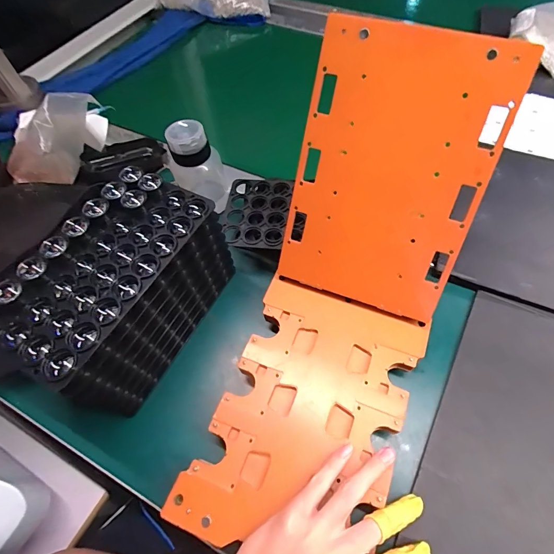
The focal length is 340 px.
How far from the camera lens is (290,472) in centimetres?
29.3

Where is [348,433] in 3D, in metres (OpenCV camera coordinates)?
(0.063, 0.138, 0.301)

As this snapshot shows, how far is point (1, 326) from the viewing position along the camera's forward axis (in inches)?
10.70

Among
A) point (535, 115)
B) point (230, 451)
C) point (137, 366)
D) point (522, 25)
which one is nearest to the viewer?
point (230, 451)

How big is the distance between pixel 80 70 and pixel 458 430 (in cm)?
82.2

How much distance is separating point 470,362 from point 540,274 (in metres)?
0.137

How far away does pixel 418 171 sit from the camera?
28.5 cm

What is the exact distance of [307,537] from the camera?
248mm

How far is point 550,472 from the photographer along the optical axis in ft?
0.937

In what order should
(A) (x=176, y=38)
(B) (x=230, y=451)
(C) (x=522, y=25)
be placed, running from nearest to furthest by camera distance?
(B) (x=230, y=451) < (C) (x=522, y=25) < (A) (x=176, y=38)

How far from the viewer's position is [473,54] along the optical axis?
246 millimetres

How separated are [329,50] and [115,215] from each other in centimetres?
23.3

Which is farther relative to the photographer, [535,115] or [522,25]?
[522,25]

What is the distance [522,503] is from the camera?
27.4 cm

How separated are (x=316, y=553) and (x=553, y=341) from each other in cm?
31.2

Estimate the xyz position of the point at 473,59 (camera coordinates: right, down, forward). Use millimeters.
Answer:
(147, -162, 247)

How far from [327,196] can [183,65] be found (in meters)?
0.621

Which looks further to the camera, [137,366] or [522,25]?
[522,25]

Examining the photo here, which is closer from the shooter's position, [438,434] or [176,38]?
[438,434]

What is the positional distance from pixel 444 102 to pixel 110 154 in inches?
17.38

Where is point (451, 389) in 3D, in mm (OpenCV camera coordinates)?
(175, 112, 335)

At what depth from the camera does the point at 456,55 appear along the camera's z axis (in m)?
0.249

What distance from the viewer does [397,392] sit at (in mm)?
311
